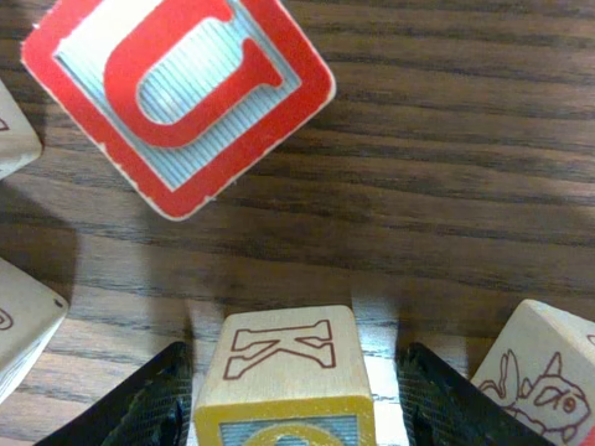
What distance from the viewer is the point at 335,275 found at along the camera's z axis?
90 millimetres

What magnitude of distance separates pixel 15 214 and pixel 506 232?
0.351 ft

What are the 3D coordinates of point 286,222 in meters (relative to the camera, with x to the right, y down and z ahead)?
(-0.002, 0.000, 0.087)

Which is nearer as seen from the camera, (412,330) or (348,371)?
(348,371)

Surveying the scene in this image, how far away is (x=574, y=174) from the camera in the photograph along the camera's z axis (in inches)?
3.25

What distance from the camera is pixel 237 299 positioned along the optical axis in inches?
3.63

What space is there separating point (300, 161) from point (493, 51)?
0.139 feet

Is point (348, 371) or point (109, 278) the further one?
point (109, 278)

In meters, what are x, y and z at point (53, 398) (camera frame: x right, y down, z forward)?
(-0.062, 0.045, 0.101)

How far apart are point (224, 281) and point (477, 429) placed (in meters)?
0.056

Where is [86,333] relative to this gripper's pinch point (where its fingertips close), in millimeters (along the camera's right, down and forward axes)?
(-49, -7, 0)

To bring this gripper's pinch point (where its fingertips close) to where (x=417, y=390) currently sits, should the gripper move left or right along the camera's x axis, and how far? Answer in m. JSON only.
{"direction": "right", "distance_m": 0.025}

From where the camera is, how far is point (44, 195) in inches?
3.38

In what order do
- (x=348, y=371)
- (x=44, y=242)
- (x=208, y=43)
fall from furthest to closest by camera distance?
(x=44, y=242) → (x=348, y=371) → (x=208, y=43)

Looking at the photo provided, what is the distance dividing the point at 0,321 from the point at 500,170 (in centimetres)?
10.4

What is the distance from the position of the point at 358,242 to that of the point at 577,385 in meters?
0.046

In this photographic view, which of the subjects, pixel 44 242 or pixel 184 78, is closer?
pixel 184 78

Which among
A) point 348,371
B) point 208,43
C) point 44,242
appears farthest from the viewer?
point 44,242

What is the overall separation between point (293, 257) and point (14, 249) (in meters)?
0.063

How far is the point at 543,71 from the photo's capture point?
0.077 metres

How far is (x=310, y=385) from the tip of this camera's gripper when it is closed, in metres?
0.030

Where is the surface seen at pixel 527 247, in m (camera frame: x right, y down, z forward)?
(0.050, 0.005, 0.087)

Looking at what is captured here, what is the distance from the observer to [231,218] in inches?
3.42

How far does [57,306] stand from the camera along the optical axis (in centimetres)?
8.9

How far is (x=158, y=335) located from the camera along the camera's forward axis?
9.5 centimetres

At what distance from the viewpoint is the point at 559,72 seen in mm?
77
